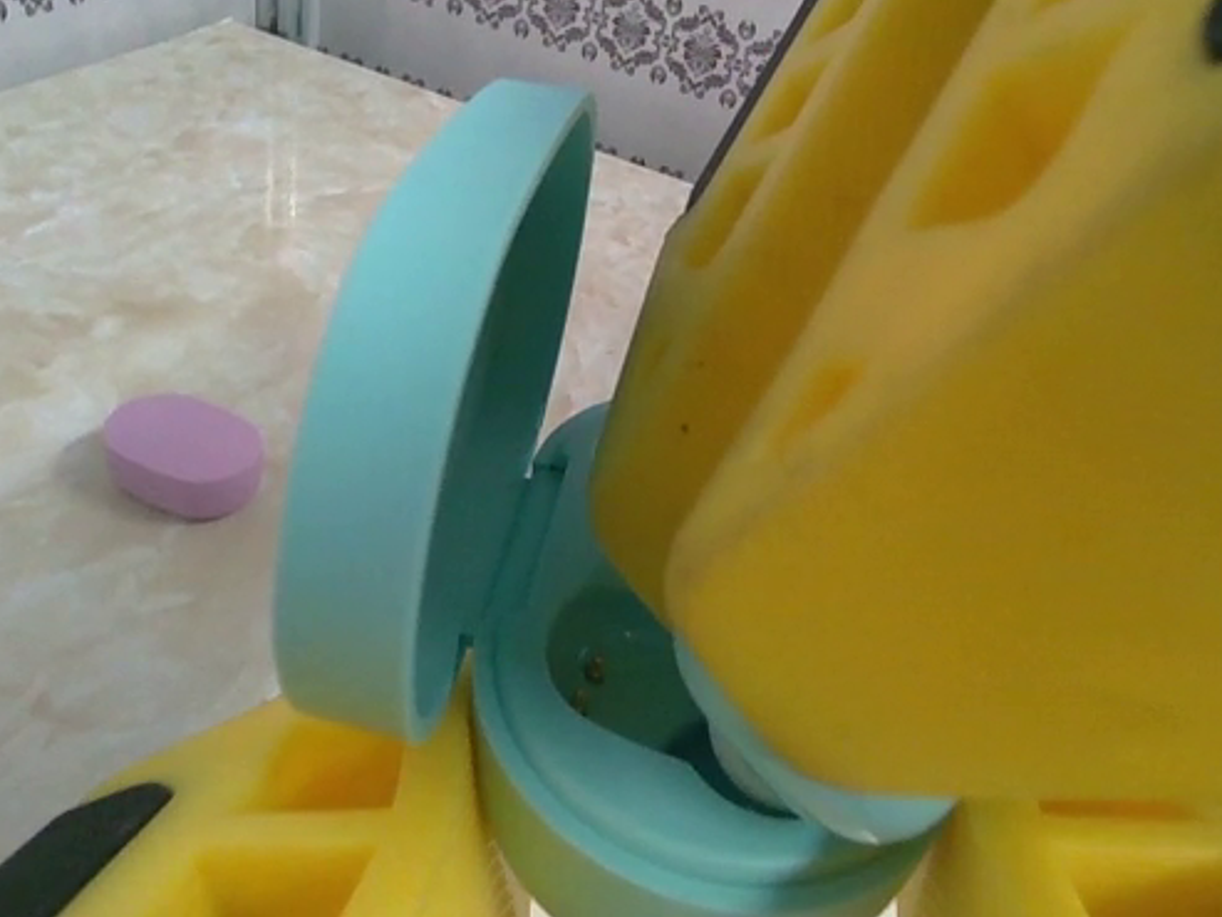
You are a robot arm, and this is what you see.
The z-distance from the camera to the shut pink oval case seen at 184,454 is 14.3 in.
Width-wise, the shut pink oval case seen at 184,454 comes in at 2.3 in.
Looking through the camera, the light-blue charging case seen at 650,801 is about 2.5 in away.
